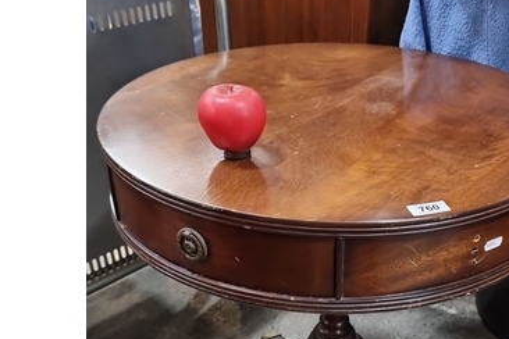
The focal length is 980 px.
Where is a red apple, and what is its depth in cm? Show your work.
Pixel: (232, 117)
Endpoints: (219, 84), (246, 154)
Size in the image = √((246 - 219)² + (154 - 84)²) = 75 px
Real size ≈ 8.3 cm
Distance from the camera = focal length × real size / size in the image = 980 × 8.3 / 75 = 108.5 cm
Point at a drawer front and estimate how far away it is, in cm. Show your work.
Pixel: (228, 246)
Endpoints: (117, 213), (334, 282)
Size in the image = √((334 - 117)² + (282 - 213)²) = 228 px
Real size ≈ 24.6 cm
Distance from the camera = focal length × real size / size in the image = 980 × 24.6 / 228 = 105.7 cm
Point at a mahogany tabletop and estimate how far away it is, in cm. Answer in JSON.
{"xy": [344, 135], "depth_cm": 118.9}
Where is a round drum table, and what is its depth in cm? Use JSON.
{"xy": [340, 202], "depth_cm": 104.3}
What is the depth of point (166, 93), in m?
1.28
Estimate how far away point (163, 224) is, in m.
1.09
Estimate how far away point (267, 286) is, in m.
1.07
